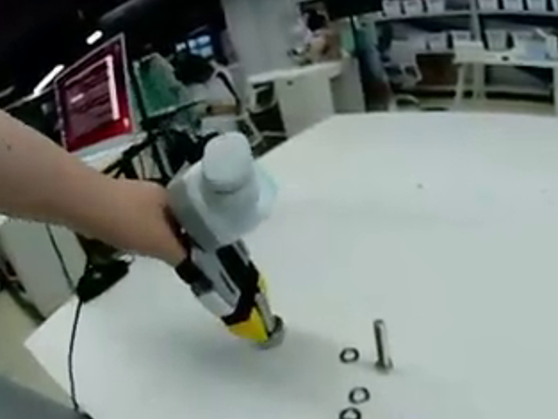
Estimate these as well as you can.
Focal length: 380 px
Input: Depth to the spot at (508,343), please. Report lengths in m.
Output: About 0.289 m from the camera.
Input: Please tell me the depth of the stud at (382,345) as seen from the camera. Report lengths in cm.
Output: That's 29.7 cm.
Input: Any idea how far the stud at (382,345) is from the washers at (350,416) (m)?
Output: They're about 0.067 m apart.
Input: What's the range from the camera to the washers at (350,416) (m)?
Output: About 0.275 m from the camera.
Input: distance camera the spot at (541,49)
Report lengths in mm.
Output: Maybe 2258 mm.
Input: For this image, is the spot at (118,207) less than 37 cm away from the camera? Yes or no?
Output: yes
